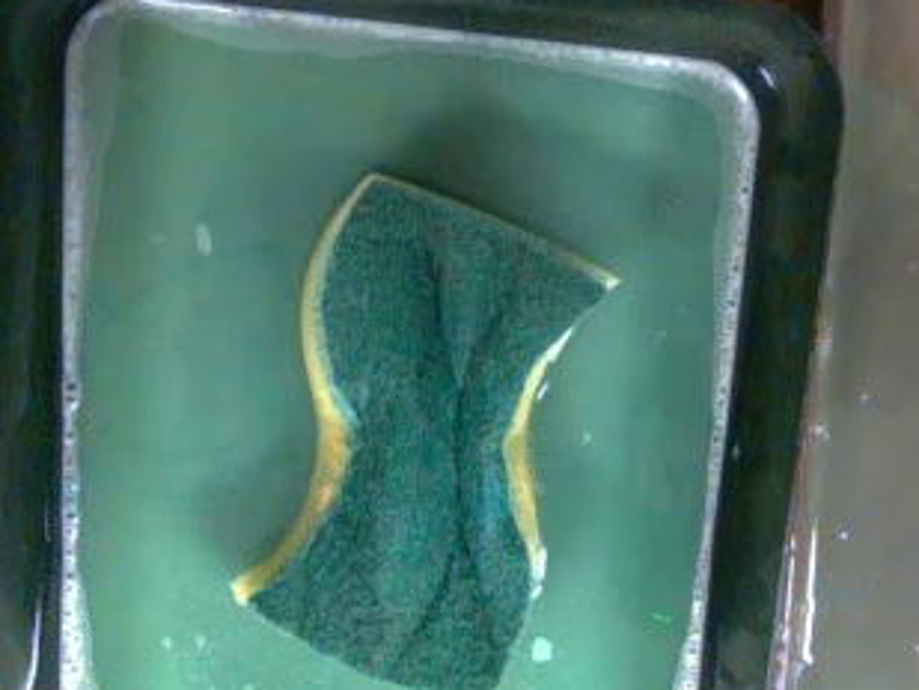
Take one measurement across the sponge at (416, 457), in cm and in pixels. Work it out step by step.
Actual size: about 11.9 cm
Endpoints: (362, 669), (480, 208)
Size in pixels = sqrt((480 - 362)^2 + (669 - 208)^2) = 476 px
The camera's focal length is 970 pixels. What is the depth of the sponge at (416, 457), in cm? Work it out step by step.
Distance from the camera = focal length * actual size / size in pixels = 970 * 11.9 / 476 = 24.2 cm
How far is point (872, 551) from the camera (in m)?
0.290
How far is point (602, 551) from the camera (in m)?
0.271
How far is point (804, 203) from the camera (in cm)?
24.6
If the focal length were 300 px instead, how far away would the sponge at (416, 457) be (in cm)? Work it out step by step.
Distance from the camera = focal length * actual size / size in pixels = 300 * 11.9 / 476 = 7.5 cm
